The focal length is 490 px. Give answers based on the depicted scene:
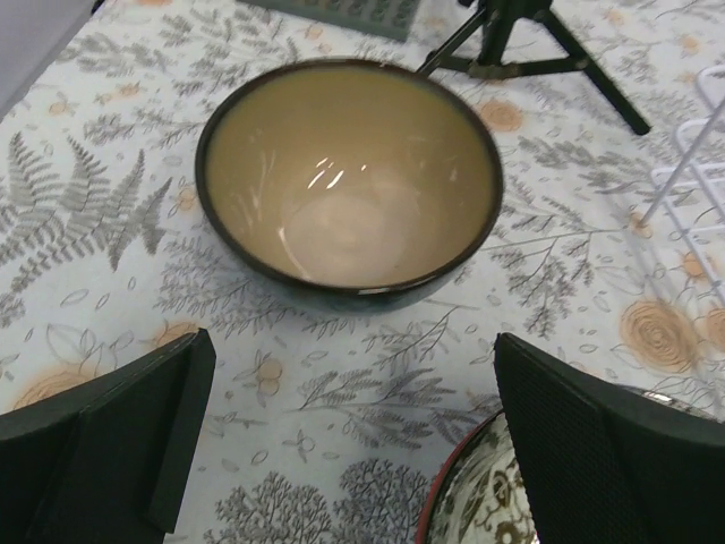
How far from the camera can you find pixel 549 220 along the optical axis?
273 millimetres

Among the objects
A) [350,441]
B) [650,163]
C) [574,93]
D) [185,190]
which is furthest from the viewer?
[574,93]

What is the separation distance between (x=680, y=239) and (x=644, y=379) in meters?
0.093

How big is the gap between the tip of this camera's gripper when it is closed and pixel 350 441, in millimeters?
76

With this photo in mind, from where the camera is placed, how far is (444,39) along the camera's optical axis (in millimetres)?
348

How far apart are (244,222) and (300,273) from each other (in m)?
0.036

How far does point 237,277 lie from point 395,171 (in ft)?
0.311

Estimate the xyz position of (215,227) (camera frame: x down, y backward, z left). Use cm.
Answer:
(-1.7, -19.0, 5.7)

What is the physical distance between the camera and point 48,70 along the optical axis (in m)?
0.301

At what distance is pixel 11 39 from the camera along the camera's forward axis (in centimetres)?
32.4

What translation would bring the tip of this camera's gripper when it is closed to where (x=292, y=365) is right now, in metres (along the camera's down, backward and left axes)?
(0.022, -0.071, 0.028)

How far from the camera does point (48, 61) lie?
340mm

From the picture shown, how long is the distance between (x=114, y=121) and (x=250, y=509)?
9.04 inches

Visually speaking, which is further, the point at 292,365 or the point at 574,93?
the point at 574,93

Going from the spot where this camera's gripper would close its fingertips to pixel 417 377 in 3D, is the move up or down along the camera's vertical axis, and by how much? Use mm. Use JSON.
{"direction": "down", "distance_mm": 28}

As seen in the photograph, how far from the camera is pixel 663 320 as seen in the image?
0.247 metres

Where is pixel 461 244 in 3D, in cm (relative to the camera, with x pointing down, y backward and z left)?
(-1.1, -19.4, -3.9)

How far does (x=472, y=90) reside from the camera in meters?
0.323

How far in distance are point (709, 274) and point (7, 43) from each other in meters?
0.442

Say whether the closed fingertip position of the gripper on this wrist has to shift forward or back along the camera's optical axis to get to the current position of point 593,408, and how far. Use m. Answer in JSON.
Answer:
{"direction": "back", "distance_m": 0.063}

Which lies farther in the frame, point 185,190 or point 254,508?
point 185,190

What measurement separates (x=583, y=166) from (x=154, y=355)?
270mm

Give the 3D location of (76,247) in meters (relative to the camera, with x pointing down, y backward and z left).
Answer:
(-0.012, -0.241, 0.144)

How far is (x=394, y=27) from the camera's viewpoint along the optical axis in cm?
34.5

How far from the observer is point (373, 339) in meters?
0.230

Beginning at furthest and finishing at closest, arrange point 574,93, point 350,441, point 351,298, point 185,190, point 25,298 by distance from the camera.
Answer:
1. point 574,93
2. point 185,190
3. point 25,298
4. point 350,441
5. point 351,298

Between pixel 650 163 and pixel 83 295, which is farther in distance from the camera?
pixel 650 163
